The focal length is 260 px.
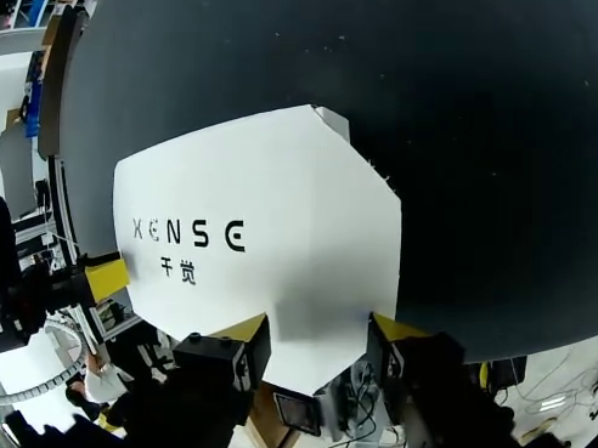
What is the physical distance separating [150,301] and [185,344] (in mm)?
140

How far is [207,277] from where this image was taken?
0.14 meters

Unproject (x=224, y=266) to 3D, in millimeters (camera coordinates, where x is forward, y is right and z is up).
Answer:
(131, -40, -22)

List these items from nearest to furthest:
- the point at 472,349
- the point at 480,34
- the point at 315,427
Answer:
1. the point at 480,34
2. the point at 472,349
3. the point at 315,427

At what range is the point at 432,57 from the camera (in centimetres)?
10.0

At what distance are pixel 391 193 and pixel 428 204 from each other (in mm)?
36

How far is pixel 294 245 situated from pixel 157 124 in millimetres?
198

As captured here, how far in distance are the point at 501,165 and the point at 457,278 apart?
66 mm

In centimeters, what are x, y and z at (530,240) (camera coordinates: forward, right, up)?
(9.4, 12.2, -0.9)

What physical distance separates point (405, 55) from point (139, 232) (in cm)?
21.7

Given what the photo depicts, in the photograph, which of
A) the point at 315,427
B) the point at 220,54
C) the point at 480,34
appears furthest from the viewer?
the point at 315,427

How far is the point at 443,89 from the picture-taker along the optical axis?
102mm

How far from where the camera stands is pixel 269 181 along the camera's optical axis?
4.52 inches

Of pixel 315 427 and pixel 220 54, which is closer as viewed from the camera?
pixel 220 54

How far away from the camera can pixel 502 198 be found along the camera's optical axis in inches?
3.90

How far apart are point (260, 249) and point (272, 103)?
9.2 cm

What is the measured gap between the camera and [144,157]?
0.16m

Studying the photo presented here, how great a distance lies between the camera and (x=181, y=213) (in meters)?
0.15

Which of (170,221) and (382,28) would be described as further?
(170,221)

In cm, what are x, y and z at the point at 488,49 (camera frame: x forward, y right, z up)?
(8.3, 9.6, 9.4)

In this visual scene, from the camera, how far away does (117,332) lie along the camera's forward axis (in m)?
0.98

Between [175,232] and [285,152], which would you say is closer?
[285,152]

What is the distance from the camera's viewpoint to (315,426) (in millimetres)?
821
